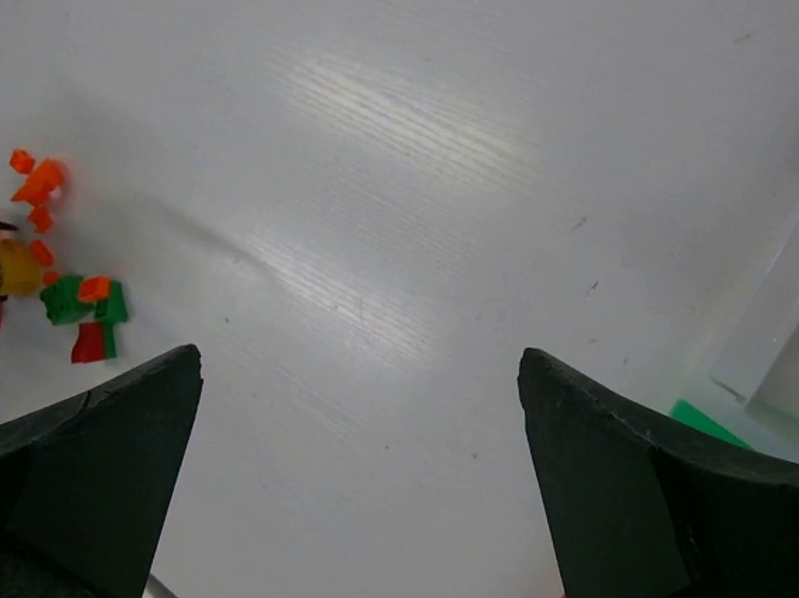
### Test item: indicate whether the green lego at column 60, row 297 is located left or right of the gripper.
Left, I think.

